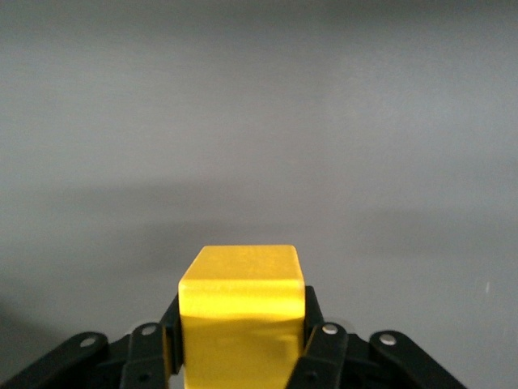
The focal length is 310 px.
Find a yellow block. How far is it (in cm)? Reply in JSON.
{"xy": [241, 292], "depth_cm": 11.7}
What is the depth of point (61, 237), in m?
0.393
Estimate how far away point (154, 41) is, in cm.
33.0
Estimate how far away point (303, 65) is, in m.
0.330
